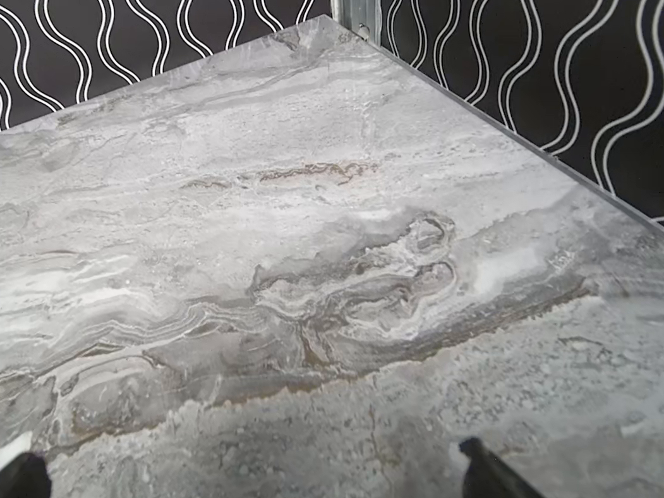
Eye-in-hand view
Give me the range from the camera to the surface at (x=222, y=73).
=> 37.4 centimeters, roughly.
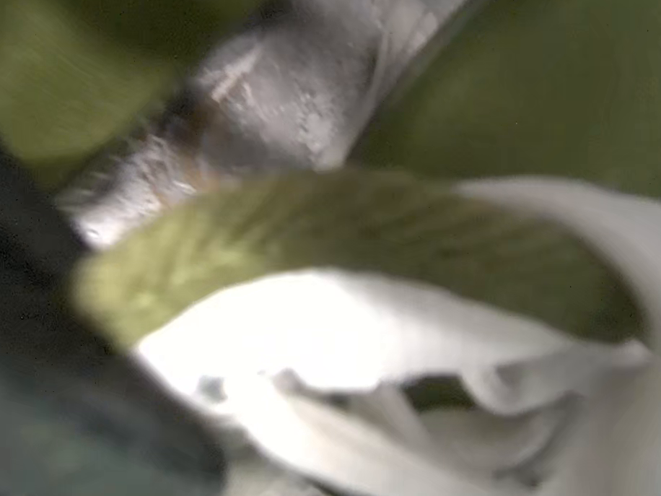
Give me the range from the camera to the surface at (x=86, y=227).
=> 11.7 centimeters, roughly.
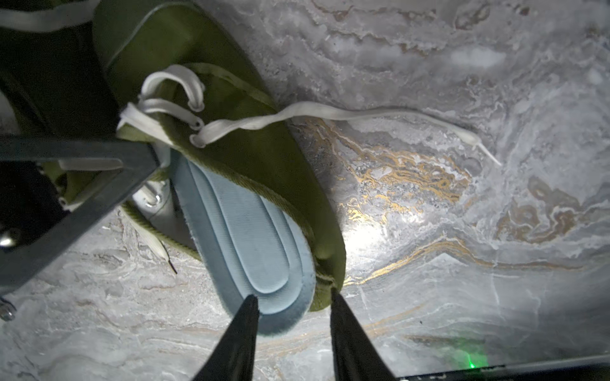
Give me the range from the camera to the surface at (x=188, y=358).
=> 26.5 centimeters, roughly.
